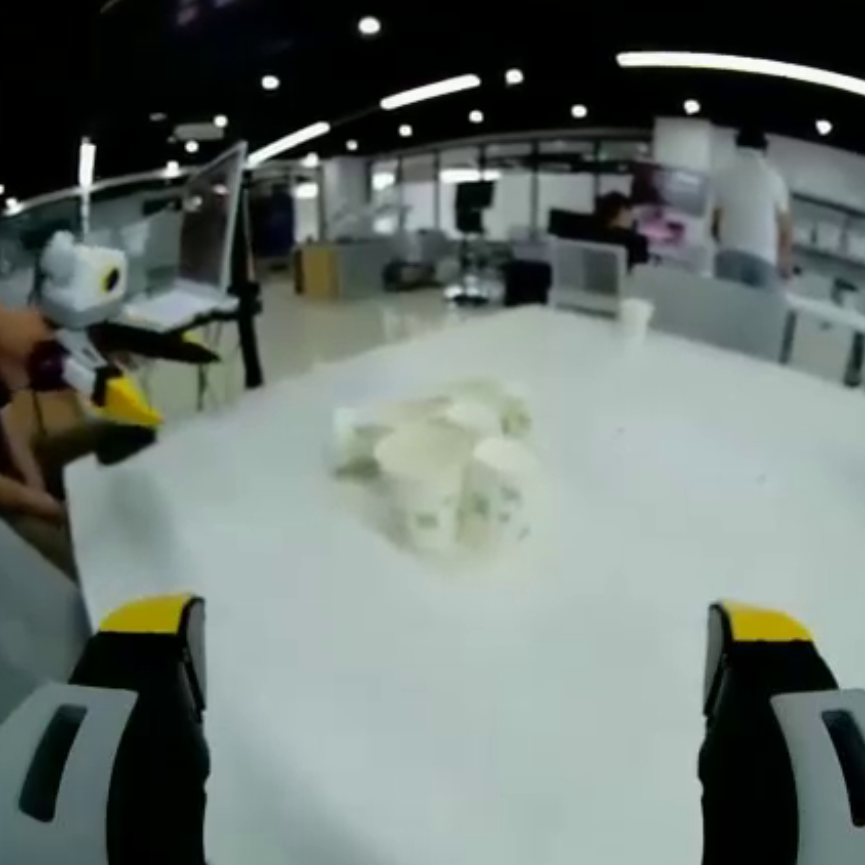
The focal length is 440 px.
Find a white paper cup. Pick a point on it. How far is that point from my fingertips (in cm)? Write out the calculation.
Where the fingertips would meet: at (483, 591), depth ≈ 12.8 cm
White paper cup: at (421, 458), depth ≈ 32.9 cm
Forward = object depth - fingertip depth = 32.9 - 12.8 = 20.1 cm
Right of the fingertips ≈ -3.1 cm
Down from the fingertips ≈ -2.2 cm
Straight-line distance = √(forward² + right² + down²) = √(20.1² + (-3.1)² + (-2.2)²) = 20.5 cm
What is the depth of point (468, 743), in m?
0.191
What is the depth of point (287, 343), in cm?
363.0
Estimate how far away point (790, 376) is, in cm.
74.6
